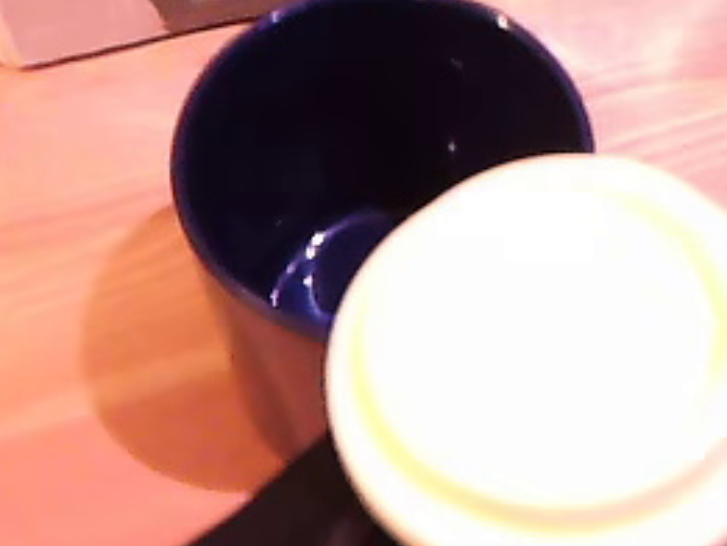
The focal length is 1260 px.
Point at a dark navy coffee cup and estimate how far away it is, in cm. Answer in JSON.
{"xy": [377, 90], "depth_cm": 28.7}
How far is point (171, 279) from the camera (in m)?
0.33
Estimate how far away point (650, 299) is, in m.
0.09
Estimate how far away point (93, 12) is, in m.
0.35
